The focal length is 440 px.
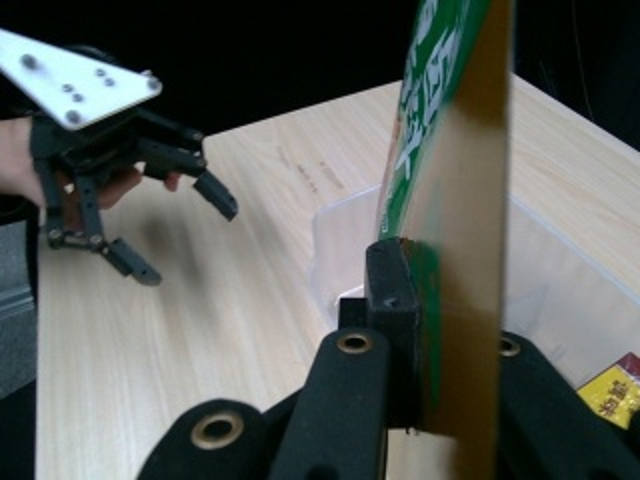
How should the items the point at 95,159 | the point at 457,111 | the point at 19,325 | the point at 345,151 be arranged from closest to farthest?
the point at 457,111 < the point at 95,159 < the point at 345,151 < the point at 19,325

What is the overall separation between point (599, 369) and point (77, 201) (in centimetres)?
35.6

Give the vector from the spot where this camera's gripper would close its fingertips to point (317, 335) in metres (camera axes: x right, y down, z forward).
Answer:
(-0.021, 0.066, 0.225)

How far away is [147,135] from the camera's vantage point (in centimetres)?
33.3

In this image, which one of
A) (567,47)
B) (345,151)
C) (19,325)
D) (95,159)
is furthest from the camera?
(567,47)

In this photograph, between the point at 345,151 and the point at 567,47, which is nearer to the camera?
the point at 345,151

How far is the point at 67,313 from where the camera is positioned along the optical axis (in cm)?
37.7

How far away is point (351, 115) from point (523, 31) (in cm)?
102.3

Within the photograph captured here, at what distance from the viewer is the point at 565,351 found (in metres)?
0.284

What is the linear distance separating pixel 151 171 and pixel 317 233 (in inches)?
5.81

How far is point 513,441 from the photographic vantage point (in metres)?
0.053

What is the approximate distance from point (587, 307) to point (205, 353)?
0.268m

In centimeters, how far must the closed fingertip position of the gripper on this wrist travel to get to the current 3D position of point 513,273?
23.3

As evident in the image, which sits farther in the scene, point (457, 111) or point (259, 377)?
point (259, 377)

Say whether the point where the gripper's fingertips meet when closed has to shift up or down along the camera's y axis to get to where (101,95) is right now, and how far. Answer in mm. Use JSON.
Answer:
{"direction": "up", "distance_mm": 92}

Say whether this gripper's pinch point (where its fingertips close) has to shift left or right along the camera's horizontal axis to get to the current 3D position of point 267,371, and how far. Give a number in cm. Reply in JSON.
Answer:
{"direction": "left", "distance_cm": 5.7}

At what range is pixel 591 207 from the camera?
397 mm

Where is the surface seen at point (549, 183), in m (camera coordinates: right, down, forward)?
(0.235, -0.059, 0.425)

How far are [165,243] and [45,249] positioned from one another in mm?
114

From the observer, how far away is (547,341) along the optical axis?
0.298 m

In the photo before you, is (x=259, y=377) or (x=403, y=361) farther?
(x=259, y=377)

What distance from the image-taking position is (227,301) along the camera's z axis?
0.368m

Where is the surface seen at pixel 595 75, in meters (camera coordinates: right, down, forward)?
(0.829, -0.499, 1.234)

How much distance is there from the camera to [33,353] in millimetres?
1099

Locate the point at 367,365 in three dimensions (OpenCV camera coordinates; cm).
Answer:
(0.7, 1.9, 6.5)

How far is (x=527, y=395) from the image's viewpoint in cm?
5.8
